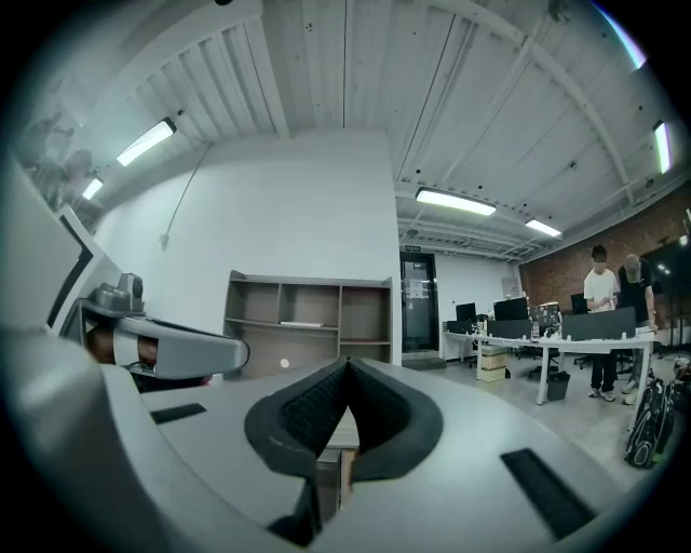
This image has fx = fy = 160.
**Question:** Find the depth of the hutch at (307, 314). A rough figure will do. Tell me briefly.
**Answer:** 882 millimeters or so.

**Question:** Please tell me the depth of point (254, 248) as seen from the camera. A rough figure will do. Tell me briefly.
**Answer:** The depth is 937 millimeters.

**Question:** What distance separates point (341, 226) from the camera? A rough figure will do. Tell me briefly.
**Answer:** Its depth is about 1000 millimeters.

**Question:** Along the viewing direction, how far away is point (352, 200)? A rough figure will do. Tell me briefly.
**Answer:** 1054 millimeters from the camera.

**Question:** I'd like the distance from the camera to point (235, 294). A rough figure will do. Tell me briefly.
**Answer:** I'd say 812 millimeters.

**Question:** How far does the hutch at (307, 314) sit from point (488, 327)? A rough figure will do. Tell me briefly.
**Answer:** Somewhere around 2800 millimeters.

